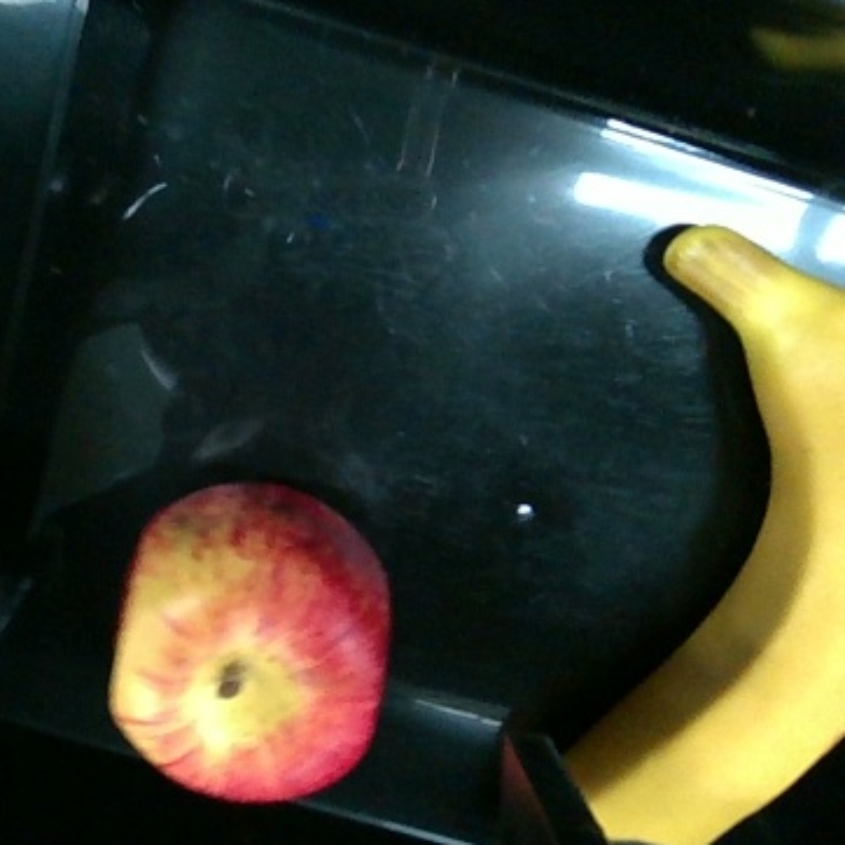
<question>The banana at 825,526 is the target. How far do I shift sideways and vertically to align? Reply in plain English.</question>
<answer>Adjust 13.8 centimetres right and 3.7 centimetres up.</answer>
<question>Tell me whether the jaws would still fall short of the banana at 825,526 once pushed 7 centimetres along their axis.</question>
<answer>No.</answer>
